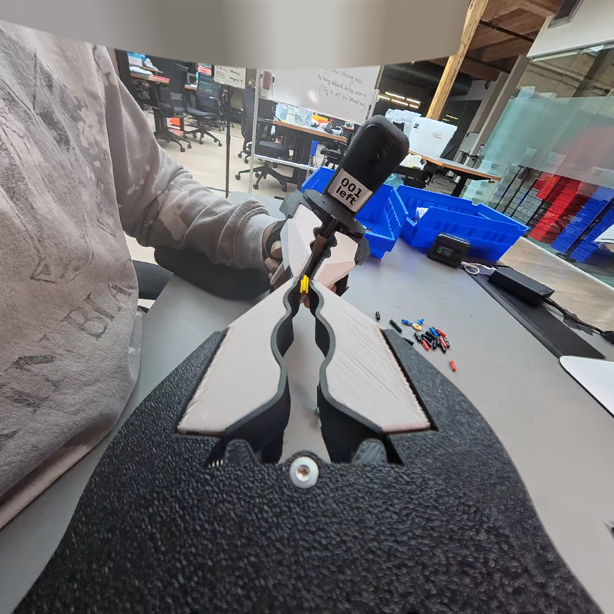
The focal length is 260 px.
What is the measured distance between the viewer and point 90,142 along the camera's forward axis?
0.206 metres

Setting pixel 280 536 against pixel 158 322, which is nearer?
pixel 280 536

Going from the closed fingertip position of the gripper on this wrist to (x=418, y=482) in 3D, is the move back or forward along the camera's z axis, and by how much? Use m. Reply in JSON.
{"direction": "back", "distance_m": 0.102}

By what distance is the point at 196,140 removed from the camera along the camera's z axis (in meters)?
4.614

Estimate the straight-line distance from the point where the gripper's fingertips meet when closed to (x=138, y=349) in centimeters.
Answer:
19.1

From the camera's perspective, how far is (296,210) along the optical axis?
0.690 ft

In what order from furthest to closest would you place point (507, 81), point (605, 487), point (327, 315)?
point (507, 81) > point (605, 487) > point (327, 315)

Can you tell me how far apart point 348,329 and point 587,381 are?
1.529 feet

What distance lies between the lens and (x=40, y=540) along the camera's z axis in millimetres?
143

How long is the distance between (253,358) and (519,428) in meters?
0.328

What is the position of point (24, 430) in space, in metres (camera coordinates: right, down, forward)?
(-0.154, 0.067, 0.140)

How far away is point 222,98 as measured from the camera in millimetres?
4556

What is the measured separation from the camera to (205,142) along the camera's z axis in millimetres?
4682

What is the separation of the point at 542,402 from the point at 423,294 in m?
0.223

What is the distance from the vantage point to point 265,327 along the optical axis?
9.7 cm

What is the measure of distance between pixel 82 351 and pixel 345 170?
10.40 inches

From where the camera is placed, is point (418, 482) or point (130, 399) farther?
point (130, 399)

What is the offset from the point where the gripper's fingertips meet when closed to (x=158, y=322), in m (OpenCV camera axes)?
(-0.165, 0.032, 0.133)

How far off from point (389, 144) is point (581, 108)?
586.7cm

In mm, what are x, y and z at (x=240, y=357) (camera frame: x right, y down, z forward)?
(-22, 16, 84)

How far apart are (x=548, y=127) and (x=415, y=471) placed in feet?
20.513

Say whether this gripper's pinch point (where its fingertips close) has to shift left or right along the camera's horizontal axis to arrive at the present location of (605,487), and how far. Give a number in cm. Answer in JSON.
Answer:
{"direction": "right", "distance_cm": 27.8}

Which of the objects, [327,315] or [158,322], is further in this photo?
[158,322]

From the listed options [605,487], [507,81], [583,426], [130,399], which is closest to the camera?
[130,399]

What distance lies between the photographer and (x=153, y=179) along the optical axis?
328mm

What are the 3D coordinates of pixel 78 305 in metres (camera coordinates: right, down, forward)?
(-0.168, -0.001, 0.190)

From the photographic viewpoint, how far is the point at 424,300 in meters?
0.450
